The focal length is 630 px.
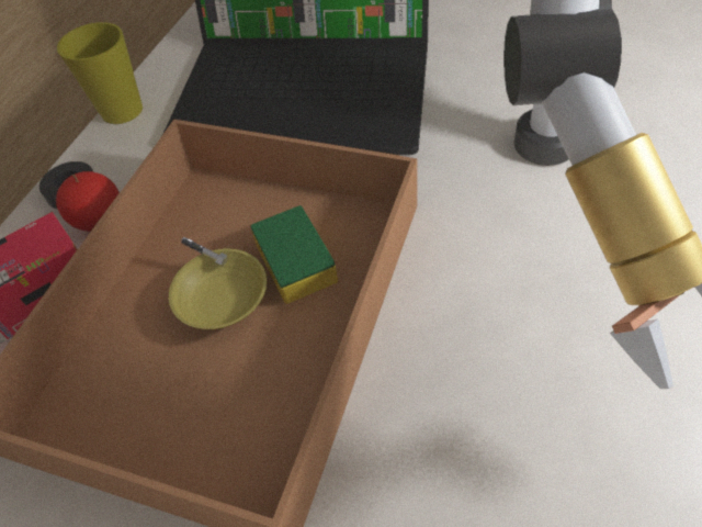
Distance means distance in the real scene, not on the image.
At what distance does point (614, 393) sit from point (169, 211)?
1.746ft

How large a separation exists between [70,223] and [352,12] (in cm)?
48.6

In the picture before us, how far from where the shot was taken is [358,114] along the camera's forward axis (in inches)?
32.95

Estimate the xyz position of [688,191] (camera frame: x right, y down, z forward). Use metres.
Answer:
(0.387, -0.082, 0.721)

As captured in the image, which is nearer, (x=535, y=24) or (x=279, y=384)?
(x=535, y=24)

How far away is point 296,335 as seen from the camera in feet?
2.116

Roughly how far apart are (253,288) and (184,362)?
0.104 meters

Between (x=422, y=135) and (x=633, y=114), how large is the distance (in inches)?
10.68

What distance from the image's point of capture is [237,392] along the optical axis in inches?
24.05

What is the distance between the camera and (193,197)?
781mm

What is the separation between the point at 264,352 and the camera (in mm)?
635

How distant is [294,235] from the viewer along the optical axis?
68.1 cm

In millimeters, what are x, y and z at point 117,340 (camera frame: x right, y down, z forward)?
(-242, 80, 660)

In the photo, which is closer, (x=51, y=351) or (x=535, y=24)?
(x=535, y=24)

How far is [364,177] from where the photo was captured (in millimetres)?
726

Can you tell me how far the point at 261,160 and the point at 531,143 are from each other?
12.67 inches

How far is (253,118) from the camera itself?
0.851 meters

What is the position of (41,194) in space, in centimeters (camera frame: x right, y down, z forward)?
(-39.4, -8.7, 81.2)

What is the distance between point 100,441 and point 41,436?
0.196 ft

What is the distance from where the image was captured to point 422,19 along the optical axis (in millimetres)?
903
